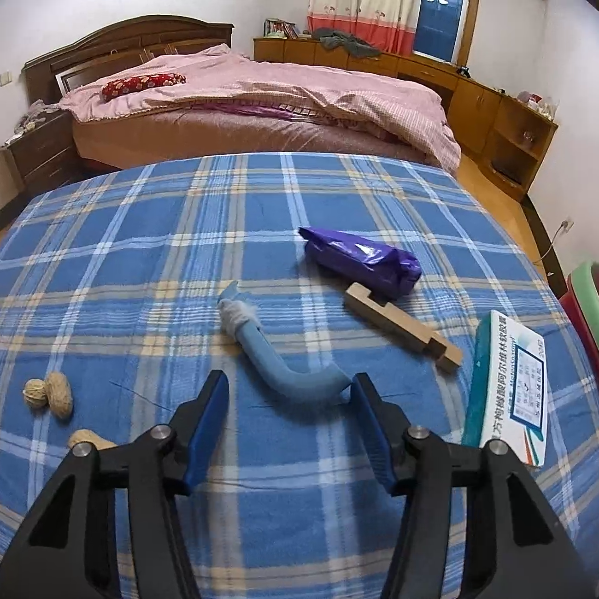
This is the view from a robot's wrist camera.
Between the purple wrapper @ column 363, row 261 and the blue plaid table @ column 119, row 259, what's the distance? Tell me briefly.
Somewhere around 16.3 centimetres.
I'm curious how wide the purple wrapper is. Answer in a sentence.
That'd be about 2.6 centimetres.
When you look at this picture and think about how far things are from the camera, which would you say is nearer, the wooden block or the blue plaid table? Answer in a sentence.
The wooden block is nearer the lens.
